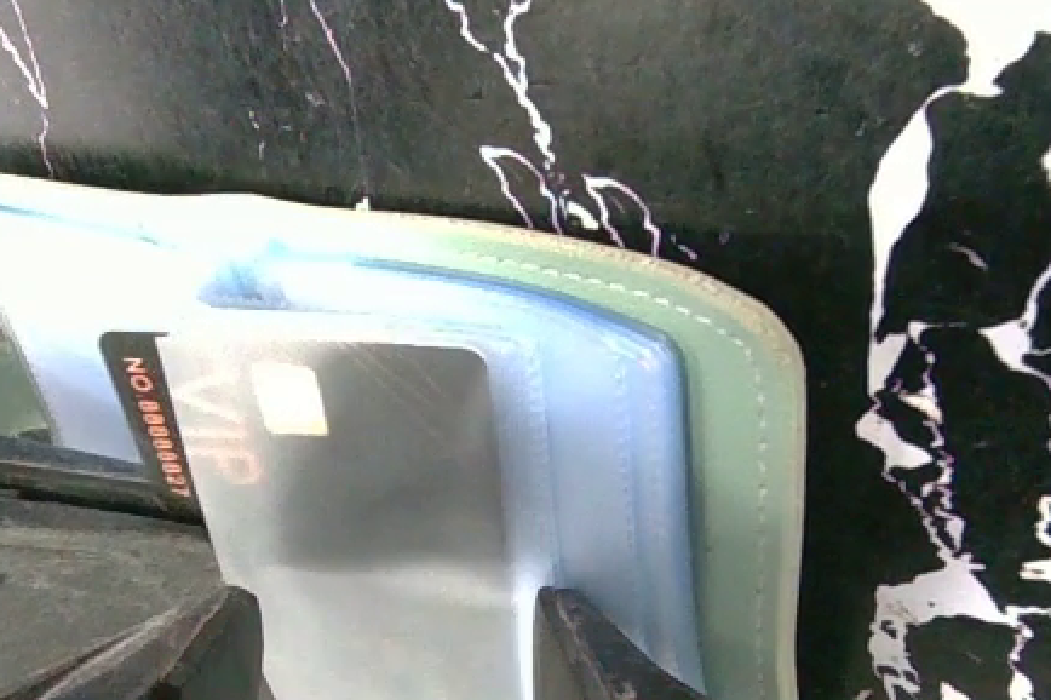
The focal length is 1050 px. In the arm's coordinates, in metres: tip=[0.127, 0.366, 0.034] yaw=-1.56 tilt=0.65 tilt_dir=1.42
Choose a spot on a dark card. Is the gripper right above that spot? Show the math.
Dark card: at (347, 463)
Spot straight below the gripper: (418, 580)
Offset right in the image ≈ -0.011 m
Offset up in the image ≈ 0.019 m
Image right, in the arm's axes = (cos(yaw), sin(yaw)) = (cos(-1.56), sin(-1.56)) = (0.011, -1.000)
Image up, in the arm's axes = (-sin(yaw), cos(yaw)) = (1.000, 0.011)
Move = offset right * image right + offset up * image up = -0.011 * (0.011, -1.000) + 0.019 * (1.000, 0.011) = (0.019, 0.011) m
Target = tip + move = (0.127, 0.366) + (0.019, 0.011) = (0.146, 0.377) m
Distance to move = sqrt(0.019^2 + 0.011^2) = 0.022 m
Lined up (within 0.02 m)? 0.022 >= 0.02, so no
